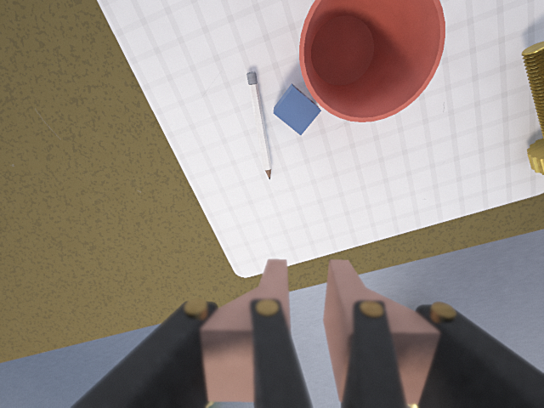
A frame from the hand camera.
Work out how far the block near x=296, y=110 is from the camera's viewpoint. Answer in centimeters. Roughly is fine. 27
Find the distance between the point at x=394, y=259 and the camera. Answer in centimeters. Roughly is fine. 38
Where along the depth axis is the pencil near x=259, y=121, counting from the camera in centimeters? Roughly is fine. 30
